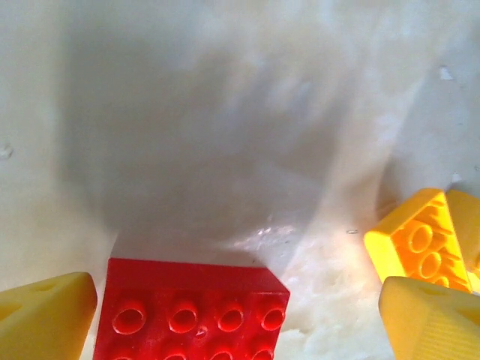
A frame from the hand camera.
the red lego at pixel (196, 310) vertical misalignment, end effector frame: down by 5 millimeters
the red lego at pixel (196, 310) left/right from fingers: left by 13 millimeters
depth at the red lego at pixel (196, 310): 92 millimeters
